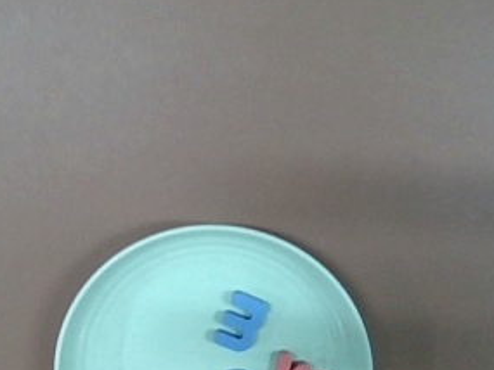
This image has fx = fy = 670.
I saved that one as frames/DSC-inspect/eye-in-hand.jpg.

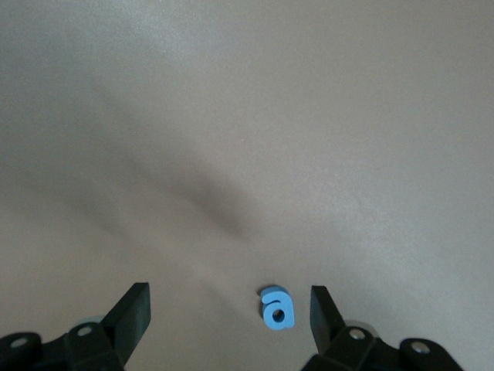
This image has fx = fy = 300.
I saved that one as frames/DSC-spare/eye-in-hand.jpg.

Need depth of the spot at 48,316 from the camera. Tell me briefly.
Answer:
Looks like 23 centimeters.
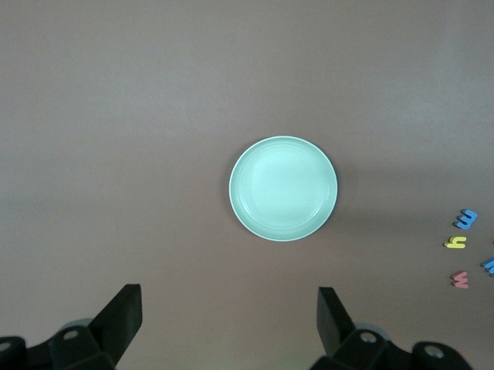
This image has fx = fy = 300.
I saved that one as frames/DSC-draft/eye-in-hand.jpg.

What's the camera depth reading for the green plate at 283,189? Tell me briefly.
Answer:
Estimated at 57 centimeters.
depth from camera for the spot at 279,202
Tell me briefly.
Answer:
Approximately 58 centimeters.
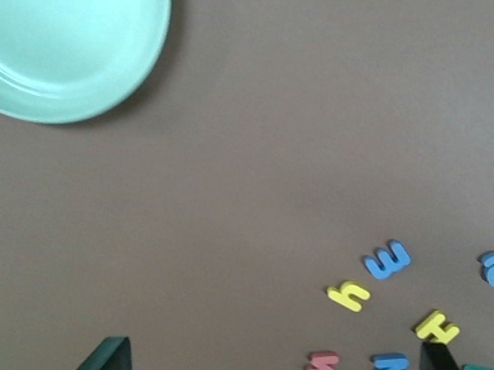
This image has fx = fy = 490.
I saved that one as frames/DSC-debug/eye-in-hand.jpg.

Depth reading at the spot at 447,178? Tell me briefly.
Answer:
41 centimeters, roughly.
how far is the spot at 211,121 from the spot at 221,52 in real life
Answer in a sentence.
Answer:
The distance is about 6 centimeters.
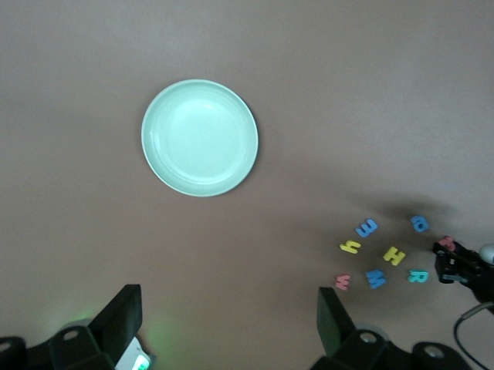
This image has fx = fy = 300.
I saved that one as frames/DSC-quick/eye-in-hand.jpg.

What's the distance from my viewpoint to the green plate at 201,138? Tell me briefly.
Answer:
About 53 centimeters from the camera.
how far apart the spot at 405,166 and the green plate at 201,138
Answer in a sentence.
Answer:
My estimate is 38 centimeters.
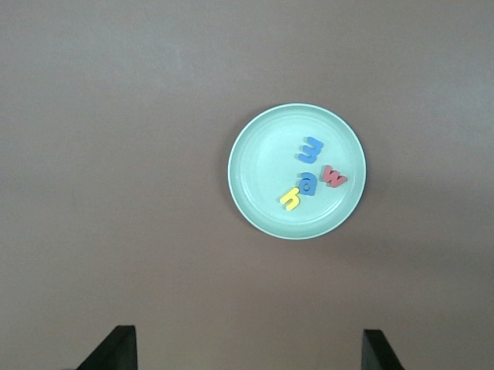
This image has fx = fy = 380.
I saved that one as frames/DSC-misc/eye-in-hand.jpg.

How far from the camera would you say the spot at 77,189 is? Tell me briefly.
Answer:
60 centimeters.
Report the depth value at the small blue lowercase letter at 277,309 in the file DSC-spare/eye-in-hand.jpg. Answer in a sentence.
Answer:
That's 23 centimeters.
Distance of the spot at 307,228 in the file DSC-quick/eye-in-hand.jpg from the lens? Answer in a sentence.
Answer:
The camera is 59 centimeters from the spot at 307,228 in the file DSC-quick/eye-in-hand.jpg.
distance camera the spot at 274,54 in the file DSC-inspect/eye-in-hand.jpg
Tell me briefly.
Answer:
Maybe 42 centimeters.
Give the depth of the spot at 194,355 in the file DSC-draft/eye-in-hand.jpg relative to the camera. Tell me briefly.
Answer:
66 centimeters, roughly.
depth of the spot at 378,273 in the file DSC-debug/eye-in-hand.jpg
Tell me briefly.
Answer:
43 centimeters or so.
